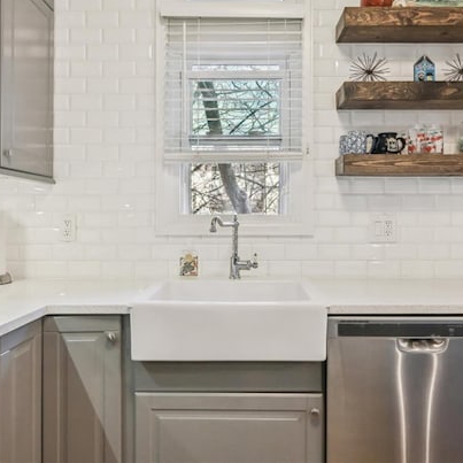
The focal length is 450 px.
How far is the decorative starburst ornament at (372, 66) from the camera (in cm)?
221.5
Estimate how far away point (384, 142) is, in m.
2.072
